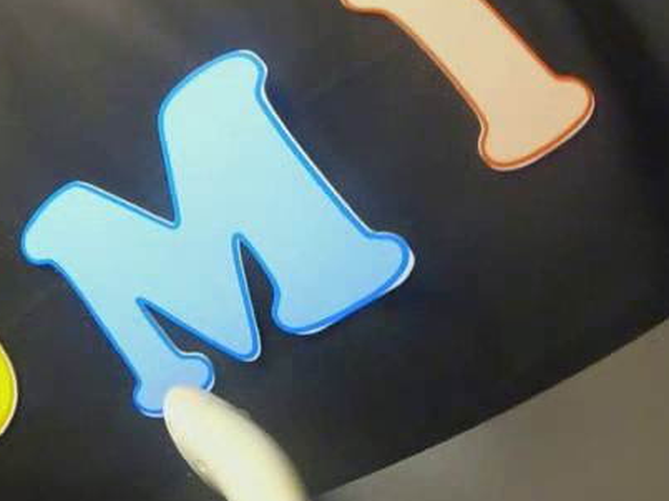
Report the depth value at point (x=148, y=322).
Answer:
0.544 metres.
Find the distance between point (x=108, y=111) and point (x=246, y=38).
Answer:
0.172 metres.
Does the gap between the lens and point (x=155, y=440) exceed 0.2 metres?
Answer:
Yes.
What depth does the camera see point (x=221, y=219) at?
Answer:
0.541 metres.
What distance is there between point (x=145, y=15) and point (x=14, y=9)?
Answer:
0.176 metres.
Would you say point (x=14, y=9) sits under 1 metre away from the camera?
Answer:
Yes.
